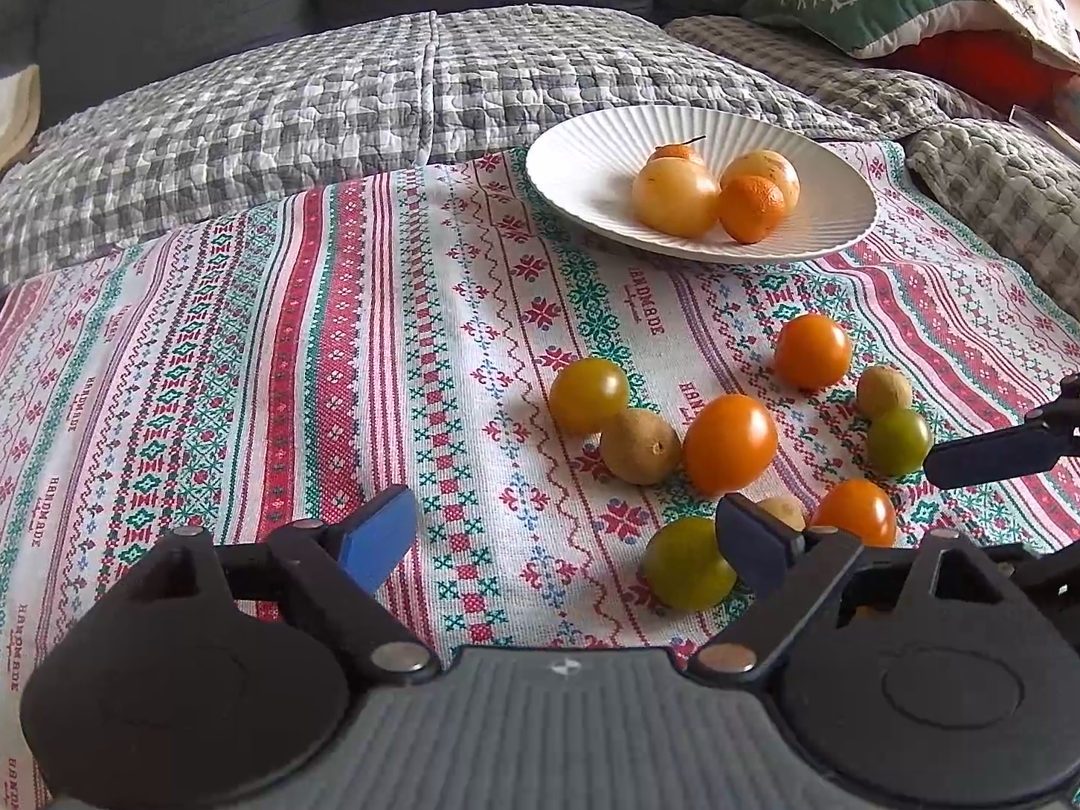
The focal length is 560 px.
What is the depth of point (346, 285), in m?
0.284
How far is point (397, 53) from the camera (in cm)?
42.3
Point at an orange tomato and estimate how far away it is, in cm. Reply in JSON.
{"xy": [728, 448], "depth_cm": 18.2}
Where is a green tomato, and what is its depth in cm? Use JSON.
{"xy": [898, 438], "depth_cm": 18.7}
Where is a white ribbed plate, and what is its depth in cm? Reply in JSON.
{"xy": [583, 163], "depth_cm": 34.1}
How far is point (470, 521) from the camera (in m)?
0.178
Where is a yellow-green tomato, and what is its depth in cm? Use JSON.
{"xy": [683, 566], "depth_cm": 15.5}
